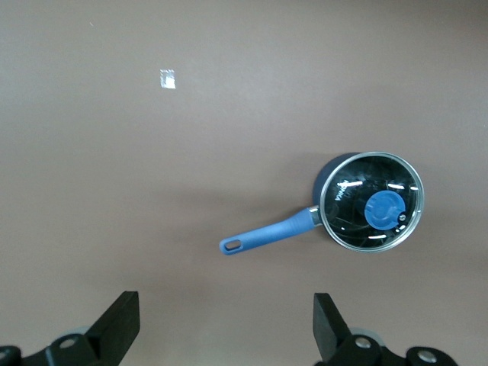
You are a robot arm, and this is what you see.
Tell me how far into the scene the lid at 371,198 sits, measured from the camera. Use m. approximately 0.438 metres
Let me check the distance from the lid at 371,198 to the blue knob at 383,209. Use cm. approximately 2.6 centimetres
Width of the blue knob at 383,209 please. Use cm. approximately 5.5 centimetres
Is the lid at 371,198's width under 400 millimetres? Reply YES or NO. YES
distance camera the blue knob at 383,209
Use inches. approximately 17.4 inches
